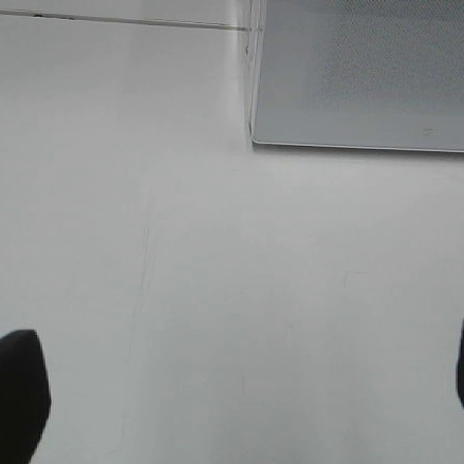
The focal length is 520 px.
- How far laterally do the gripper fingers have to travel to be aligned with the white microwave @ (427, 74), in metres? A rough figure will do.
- 0.16 m right
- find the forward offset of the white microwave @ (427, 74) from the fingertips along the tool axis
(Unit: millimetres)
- 395 mm
